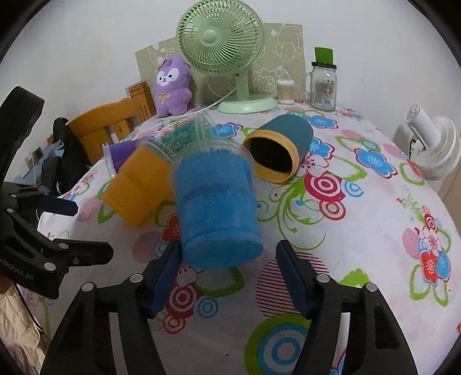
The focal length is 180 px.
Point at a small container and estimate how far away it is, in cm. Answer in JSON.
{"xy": [212, 173], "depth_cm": 11.6}
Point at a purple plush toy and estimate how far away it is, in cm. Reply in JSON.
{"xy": [173, 95], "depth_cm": 47.0}
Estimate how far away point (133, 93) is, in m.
0.514
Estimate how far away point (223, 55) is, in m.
0.298
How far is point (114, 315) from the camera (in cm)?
10.2
